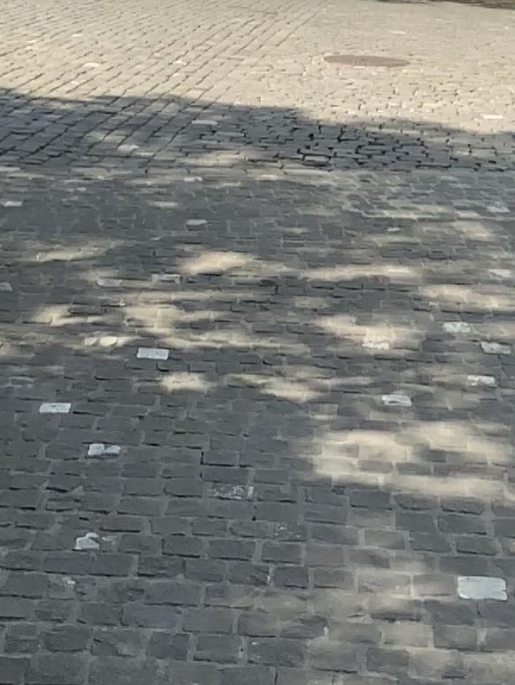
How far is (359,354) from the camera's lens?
4692 millimetres

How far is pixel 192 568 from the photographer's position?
123 inches

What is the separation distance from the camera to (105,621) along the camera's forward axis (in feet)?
9.44

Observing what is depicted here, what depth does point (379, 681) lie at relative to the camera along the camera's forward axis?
270cm

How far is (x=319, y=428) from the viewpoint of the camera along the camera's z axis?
402cm

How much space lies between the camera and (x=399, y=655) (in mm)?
2798
